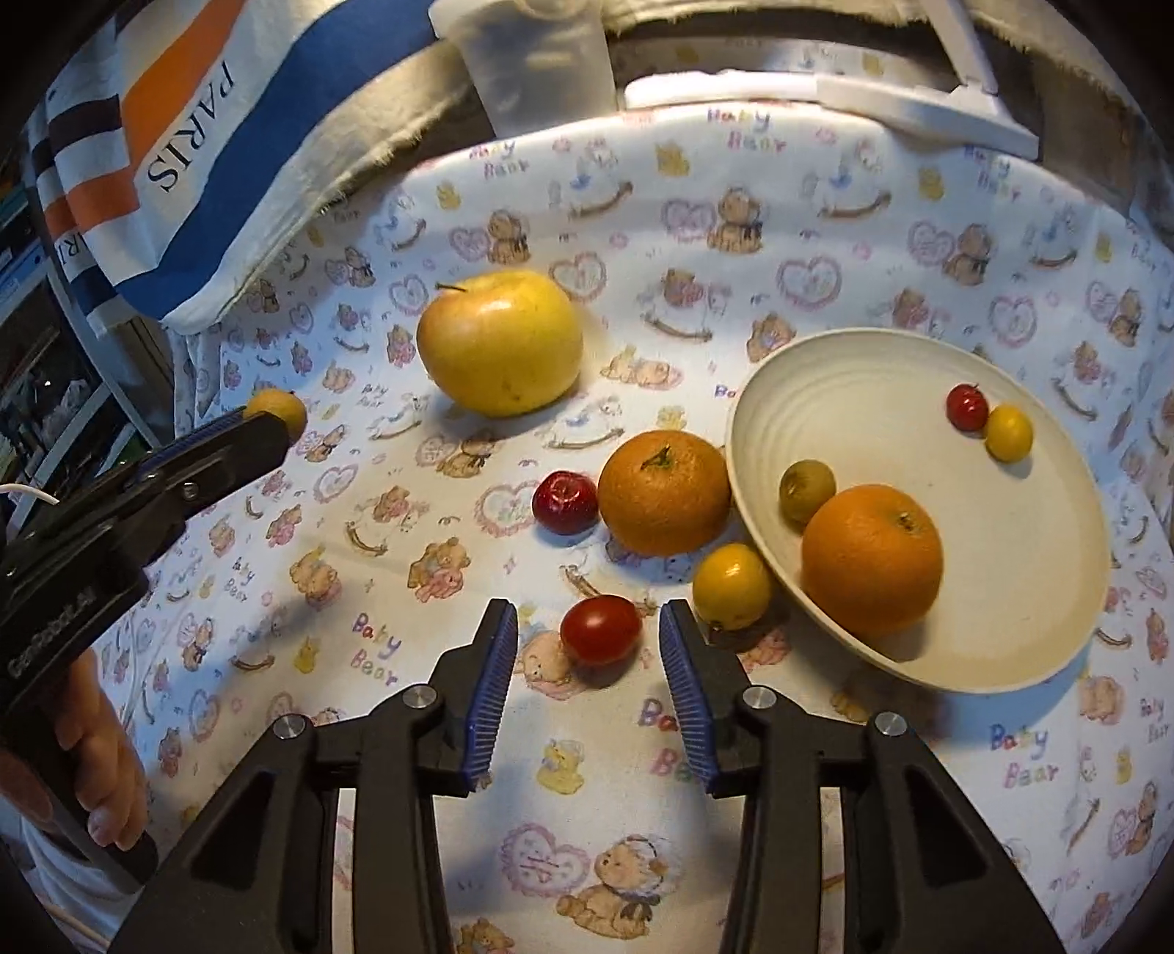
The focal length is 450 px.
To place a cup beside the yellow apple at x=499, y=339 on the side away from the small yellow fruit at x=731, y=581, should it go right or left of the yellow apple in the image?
left
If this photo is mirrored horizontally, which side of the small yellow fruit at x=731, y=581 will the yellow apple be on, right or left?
right
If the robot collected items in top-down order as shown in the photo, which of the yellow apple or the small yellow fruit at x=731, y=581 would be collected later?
the small yellow fruit
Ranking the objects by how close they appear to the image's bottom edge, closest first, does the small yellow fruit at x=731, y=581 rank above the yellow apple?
yes
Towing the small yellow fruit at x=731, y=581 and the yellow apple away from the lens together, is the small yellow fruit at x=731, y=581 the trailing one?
yes
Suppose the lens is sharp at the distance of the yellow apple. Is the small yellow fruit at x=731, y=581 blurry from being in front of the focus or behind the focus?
in front of the focus
